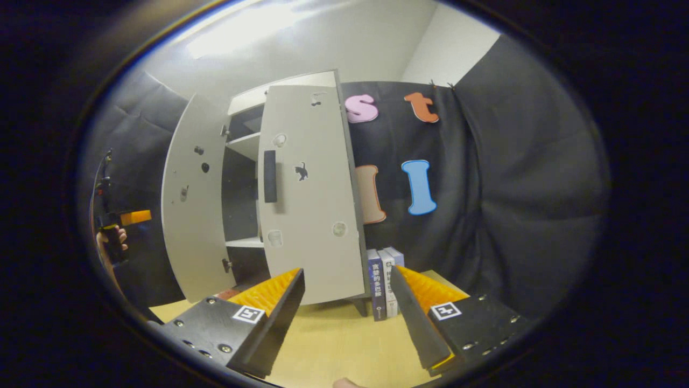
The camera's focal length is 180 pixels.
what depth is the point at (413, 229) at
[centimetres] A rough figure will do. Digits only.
82
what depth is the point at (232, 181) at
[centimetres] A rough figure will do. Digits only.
61
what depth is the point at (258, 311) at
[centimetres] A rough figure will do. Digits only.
6
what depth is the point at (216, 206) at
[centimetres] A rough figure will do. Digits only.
49
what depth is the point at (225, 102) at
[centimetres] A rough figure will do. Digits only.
50
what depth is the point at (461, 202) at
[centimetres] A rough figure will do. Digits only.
79
